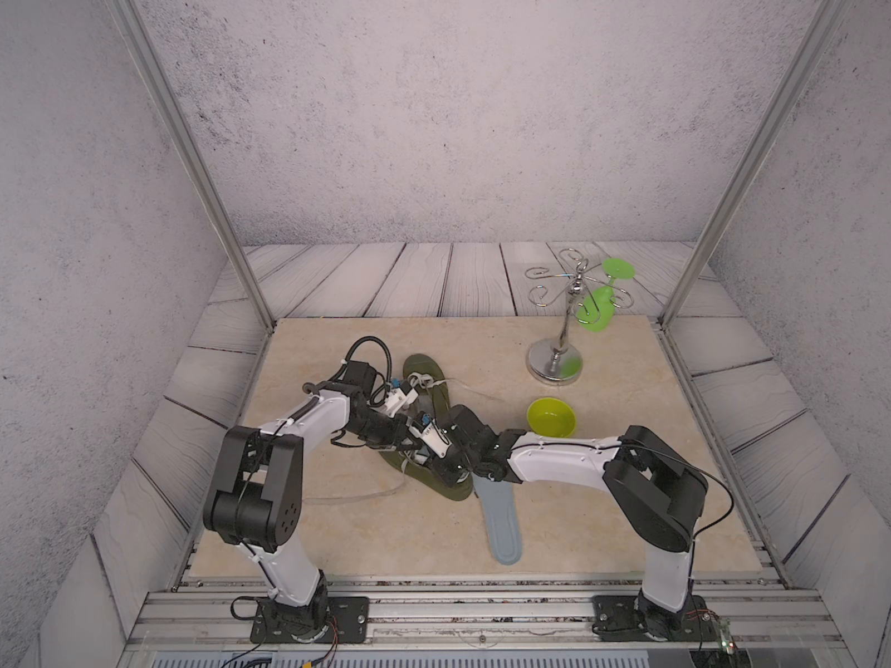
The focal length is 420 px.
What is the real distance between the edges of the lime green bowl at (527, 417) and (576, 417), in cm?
11.4
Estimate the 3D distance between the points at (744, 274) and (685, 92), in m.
0.415
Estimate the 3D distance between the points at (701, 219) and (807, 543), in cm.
72.7
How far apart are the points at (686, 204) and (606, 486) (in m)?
0.804
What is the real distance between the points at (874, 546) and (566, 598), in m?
0.492
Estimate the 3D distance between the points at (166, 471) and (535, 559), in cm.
74.0
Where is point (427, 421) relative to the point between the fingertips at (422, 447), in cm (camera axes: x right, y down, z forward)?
1.4, -6.8, -8.2
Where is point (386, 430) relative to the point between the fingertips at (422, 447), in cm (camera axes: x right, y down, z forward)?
-6.6, -5.0, -7.3
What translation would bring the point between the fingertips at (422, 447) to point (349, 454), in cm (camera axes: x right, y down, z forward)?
-17.3, 3.6, 8.5
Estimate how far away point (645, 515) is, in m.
0.488
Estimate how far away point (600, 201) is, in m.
0.992
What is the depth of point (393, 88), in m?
0.821
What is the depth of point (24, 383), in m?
0.542
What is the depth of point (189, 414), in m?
0.896
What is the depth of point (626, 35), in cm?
75.1
